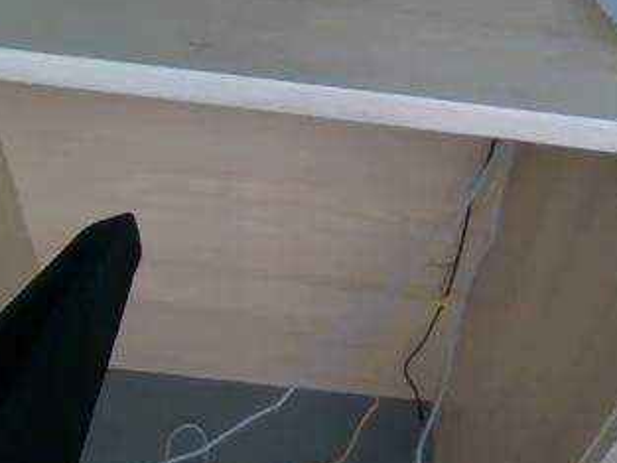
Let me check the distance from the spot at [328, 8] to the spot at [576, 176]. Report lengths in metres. 0.42 m
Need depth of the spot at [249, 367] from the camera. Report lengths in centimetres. 136 cm
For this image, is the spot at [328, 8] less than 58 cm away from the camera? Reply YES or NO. YES
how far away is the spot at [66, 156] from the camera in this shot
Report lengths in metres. 1.04 m
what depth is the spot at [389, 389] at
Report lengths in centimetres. 135 cm
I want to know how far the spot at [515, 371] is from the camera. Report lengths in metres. 0.84 m
